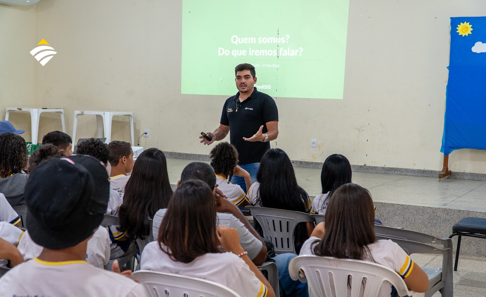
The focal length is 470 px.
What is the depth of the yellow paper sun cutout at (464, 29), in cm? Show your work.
Edge pixels: (456, 28), (472, 28)
Physical span ~ 18.9 cm
Span in pixels = 472 - 456 = 16 px
Depth = focal length * physical span / span in pixels = 470 * 18.9 / 16 = 555.2 cm
